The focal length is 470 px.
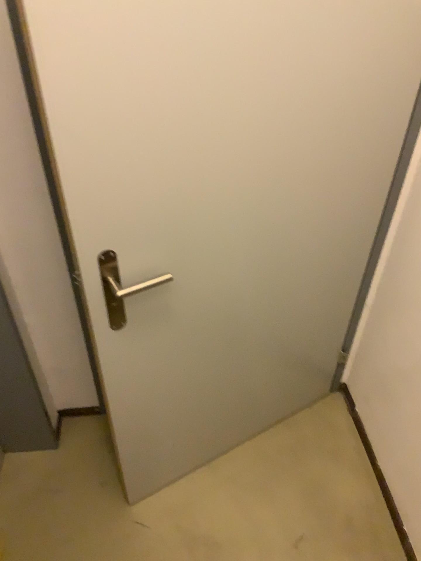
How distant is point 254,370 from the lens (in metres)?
1.56

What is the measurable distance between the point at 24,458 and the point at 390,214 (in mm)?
1553

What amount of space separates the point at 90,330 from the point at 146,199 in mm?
347

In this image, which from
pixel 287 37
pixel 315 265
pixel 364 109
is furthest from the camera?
pixel 315 265

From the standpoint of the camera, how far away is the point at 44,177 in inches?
48.9

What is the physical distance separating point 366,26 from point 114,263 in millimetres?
730

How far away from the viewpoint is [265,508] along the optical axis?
1628mm

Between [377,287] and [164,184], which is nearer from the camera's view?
[164,184]

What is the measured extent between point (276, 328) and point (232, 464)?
24.3 inches

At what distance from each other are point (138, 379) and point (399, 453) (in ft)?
3.00

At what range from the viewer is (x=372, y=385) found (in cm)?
169

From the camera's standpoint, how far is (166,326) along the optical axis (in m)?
1.20

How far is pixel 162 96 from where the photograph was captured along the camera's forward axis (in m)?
0.83

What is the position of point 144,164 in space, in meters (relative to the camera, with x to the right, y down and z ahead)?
(-0.12, -0.21, 0.90)

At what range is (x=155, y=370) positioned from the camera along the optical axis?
1280 mm

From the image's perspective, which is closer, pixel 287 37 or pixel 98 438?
pixel 287 37

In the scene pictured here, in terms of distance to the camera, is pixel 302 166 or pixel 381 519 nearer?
pixel 302 166

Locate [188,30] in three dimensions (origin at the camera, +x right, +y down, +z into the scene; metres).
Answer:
(-0.04, -0.41, 0.79)

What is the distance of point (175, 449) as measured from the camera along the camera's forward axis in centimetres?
159

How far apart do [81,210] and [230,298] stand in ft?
1.73

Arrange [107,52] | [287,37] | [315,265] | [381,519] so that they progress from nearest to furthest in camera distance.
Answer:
[107,52]
[287,37]
[315,265]
[381,519]

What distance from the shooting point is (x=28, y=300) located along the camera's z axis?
1482 mm

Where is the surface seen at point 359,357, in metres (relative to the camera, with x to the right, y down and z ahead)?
(0.57, 0.32, 1.80)
